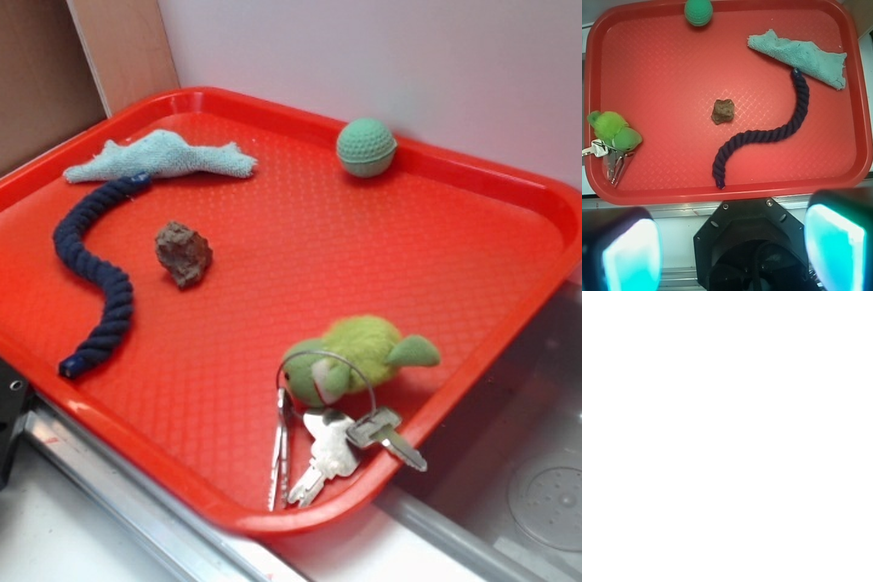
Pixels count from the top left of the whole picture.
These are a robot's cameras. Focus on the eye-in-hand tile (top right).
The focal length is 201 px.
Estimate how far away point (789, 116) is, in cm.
30.0
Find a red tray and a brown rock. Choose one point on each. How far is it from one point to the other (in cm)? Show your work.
Red tray: pixel (857, 91), depth ~ 28.8 cm
Brown rock: pixel (723, 111), depth ~ 28.5 cm
Gap in the image plane ~ 20.1 cm
Depth gap = 28.8 - 28.5 = 0.3 cm
Distance = sqrt(gap in the image plane**2 + depth gap**2) = sqrt(20.1**2 + 0.3**2) = 20.1 cm
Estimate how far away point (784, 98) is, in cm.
30.3
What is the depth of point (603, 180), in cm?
28.1
